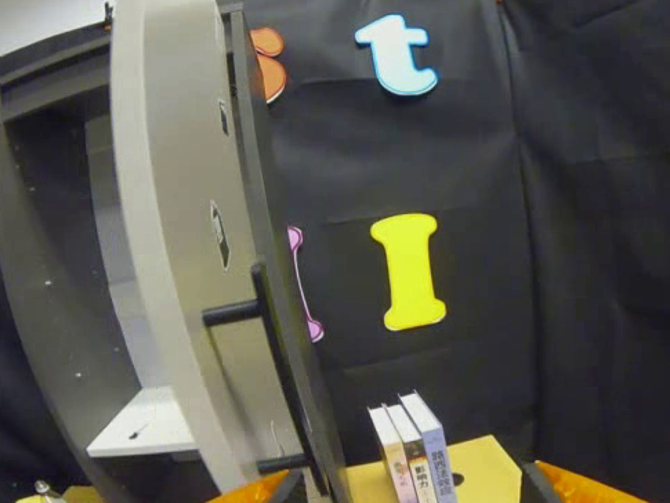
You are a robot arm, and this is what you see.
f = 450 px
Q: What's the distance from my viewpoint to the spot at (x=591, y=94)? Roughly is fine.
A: 86 centimetres.
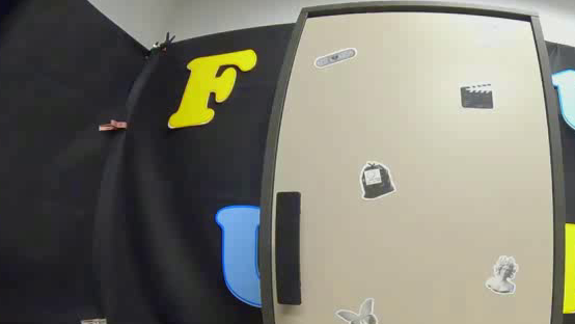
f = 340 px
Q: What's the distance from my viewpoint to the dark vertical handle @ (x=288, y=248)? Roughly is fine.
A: 38 centimetres.
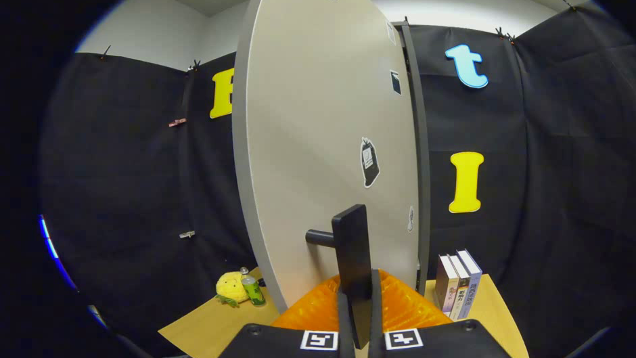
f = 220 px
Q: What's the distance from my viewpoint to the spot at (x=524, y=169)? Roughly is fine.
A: 72 centimetres.
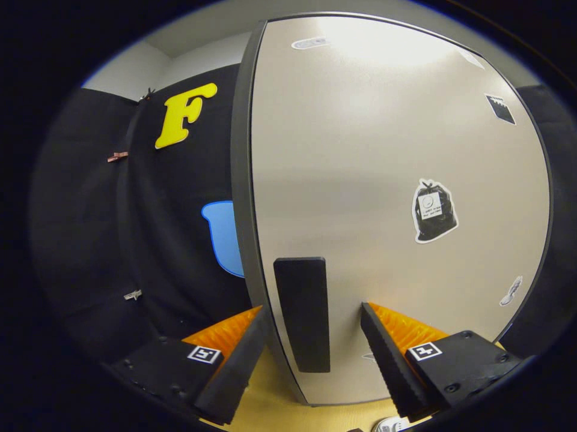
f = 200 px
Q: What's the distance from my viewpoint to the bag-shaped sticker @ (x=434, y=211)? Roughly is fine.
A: 12 centimetres.
